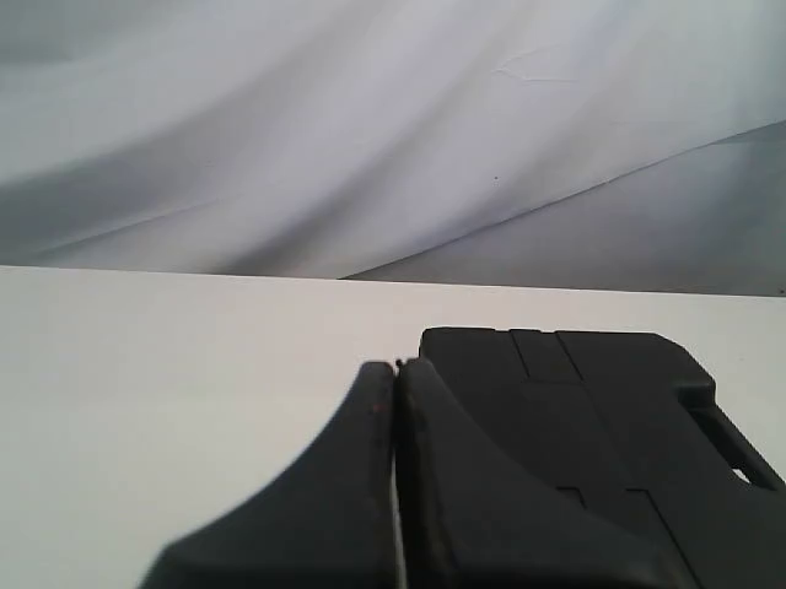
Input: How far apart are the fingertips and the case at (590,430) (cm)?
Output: Around 28.1 centimeters, I'd say.
